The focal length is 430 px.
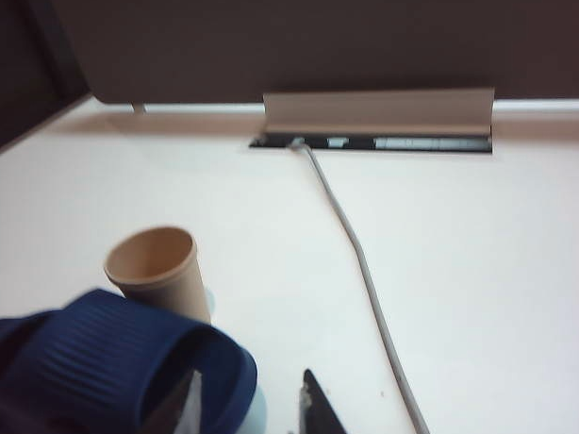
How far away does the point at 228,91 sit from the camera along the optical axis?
0.812 metres

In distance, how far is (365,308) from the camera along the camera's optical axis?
406 millimetres

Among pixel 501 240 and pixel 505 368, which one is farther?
pixel 501 240

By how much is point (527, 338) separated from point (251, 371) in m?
0.232

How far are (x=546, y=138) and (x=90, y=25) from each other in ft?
2.650

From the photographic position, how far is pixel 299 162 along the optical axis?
2.136 ft

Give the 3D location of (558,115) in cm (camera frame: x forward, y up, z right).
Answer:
(64.7, 15.3, 40.7)

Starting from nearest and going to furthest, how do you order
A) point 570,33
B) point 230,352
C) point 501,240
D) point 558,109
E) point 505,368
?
1. point 230,352
2. point 505,368
3. point 501,240
4. point 570,33
5. point 558,109

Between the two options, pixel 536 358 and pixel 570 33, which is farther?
pixel 570 33

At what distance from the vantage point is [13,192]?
0.715 metres

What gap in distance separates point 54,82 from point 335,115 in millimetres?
2564

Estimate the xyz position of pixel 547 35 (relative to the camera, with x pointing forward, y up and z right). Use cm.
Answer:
(58.2, 24.8, 35.2)

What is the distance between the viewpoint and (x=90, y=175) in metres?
0.721

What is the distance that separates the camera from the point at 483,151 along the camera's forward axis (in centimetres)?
59.8

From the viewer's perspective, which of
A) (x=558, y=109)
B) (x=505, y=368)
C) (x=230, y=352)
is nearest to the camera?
(x=230, y=352)

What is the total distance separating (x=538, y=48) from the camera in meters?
0.597

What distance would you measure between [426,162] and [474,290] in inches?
9.48

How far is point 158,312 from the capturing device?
1.058ft

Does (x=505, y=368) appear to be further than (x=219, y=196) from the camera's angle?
No

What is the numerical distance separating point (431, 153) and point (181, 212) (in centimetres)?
36.4

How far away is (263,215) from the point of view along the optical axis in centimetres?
55.5

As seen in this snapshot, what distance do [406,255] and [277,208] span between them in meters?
0.183

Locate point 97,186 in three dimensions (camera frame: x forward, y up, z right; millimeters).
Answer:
(689, 49, -307)
